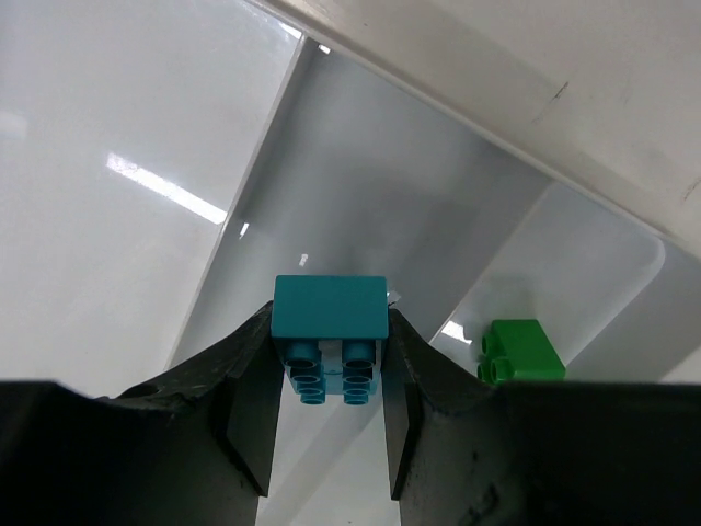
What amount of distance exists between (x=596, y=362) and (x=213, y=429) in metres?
0.176

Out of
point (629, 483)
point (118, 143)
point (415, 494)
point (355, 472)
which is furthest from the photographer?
point (355, 472)

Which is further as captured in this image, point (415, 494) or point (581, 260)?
point (581, 260)

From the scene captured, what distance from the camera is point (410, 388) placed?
0.258 ft

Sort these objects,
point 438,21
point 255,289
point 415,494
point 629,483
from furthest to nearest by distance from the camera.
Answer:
point 255,289
point 438,21
point 415,494
point 629,483

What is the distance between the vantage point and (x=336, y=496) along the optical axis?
0.244m

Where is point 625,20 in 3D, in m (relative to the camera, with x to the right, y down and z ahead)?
(0.086, -0.077, 0.133)

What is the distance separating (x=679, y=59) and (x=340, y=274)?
0.448ft

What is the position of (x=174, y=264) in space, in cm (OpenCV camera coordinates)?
(-7.2, -0.1, 17.6)

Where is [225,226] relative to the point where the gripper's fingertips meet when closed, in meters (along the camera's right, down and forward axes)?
(-0.042, -0.032, 0.015)

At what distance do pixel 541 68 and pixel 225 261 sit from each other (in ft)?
0.441

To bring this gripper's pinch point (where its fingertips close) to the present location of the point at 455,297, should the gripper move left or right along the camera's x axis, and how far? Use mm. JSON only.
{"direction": "right", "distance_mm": 50}

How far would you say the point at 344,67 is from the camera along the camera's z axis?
14.0cm

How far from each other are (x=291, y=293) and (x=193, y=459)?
6.5 centimetres

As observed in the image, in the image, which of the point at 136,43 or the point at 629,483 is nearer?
the point at 629,483

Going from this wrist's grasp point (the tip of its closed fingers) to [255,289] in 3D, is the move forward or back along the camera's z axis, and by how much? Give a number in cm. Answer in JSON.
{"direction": "forward", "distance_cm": 3.2}

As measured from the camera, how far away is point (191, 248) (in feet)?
0.566

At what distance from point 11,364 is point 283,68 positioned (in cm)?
19.2

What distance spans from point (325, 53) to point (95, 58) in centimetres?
7.7

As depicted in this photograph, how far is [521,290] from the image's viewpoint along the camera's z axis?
0.177m

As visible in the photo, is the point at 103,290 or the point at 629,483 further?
the point at 103,290

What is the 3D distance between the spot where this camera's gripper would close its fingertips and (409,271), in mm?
41

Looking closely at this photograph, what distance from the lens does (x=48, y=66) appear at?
0.143 m

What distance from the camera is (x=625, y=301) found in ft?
0.582

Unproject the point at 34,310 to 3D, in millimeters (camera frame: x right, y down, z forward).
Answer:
(-141, 20, 190)

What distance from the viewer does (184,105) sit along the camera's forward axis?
0.147 metres

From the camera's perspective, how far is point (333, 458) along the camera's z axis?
0.229 metres
